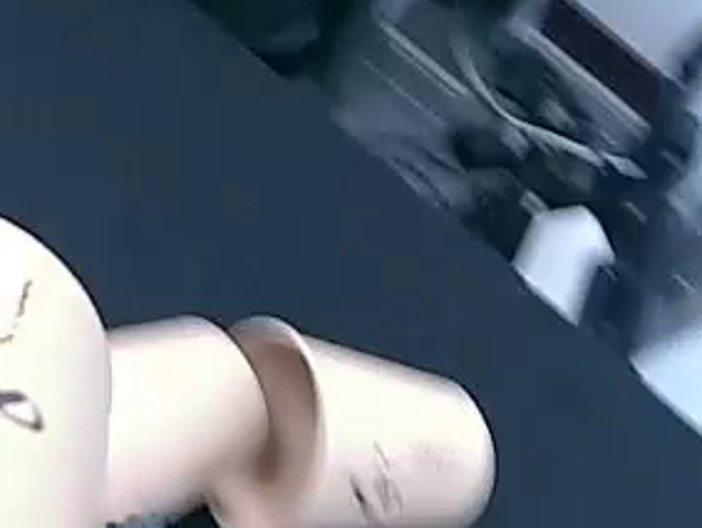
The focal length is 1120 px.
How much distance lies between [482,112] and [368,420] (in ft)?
4.107

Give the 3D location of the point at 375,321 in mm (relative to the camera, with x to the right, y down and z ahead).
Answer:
(10, 23, 463)

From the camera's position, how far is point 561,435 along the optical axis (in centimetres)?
48.4

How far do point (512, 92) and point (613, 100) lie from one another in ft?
0.515

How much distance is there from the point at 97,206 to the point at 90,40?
78mm

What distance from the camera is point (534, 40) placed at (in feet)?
5.568

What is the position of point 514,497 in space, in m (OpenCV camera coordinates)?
(0.064, 0.093, 0.457)

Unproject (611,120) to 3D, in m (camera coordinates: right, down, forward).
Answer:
(0.353, -0.195, 1.665)

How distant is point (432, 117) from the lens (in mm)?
1548

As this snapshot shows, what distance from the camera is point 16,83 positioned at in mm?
430

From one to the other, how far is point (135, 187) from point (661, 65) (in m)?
1.297

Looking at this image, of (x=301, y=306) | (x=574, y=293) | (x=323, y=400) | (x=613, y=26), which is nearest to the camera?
(x=323, y=400)

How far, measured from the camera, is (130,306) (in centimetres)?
41.0

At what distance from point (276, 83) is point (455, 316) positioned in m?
0.126

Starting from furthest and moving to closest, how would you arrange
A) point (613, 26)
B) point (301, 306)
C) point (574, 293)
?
point (613, 26)
point (574, 293)
point (301, 306)

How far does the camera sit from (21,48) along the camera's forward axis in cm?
43.8

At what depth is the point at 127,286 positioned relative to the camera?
41.3 centimetres

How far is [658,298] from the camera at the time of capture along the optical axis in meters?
1.278

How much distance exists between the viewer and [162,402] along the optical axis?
1.093 ft

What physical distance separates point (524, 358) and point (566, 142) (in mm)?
1125

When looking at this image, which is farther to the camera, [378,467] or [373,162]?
[373,162]

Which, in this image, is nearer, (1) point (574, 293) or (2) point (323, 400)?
(2) point (323, 400)
